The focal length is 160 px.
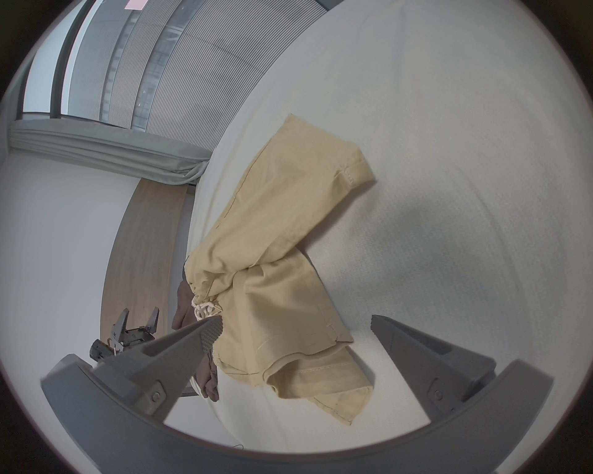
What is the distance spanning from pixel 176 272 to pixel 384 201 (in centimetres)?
108.7

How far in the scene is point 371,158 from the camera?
119 millimetres

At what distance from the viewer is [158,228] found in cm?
84.9

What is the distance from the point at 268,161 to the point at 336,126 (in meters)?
0.140

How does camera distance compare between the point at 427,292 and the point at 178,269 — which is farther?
the point at 178,269

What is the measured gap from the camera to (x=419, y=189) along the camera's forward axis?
0.088 meters

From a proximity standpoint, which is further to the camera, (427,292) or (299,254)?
(299,254)

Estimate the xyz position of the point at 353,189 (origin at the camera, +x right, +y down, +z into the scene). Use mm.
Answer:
(49, -41, 129)

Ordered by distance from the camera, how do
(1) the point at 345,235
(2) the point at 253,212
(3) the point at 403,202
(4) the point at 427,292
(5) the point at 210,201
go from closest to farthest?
(4) the point at 427,292, (3) the point at 403,202, (1) the point at 345,235, (2) the point at 253,212, (5) the point at 210,201

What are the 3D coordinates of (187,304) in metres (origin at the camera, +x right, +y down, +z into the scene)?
(-0.328, 0.201, 0.412)

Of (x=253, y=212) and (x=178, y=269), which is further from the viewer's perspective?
(x=178, y=269)

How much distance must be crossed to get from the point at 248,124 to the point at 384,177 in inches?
20.03

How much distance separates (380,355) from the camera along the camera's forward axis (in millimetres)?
86

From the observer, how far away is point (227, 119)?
35.73 inches

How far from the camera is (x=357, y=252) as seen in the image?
4.60 inches

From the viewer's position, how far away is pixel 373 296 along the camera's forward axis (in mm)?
101

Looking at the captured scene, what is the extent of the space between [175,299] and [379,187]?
106.6 centimetres

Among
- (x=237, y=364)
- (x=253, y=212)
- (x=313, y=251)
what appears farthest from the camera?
(x=237, y=364)

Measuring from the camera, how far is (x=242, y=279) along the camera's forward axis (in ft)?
0.621

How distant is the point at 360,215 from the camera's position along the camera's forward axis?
0.120 meters

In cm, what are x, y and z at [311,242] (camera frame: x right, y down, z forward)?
(1.6, 0.4, 15.4)

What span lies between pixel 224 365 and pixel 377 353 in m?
0.297

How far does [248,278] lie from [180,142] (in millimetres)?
1251
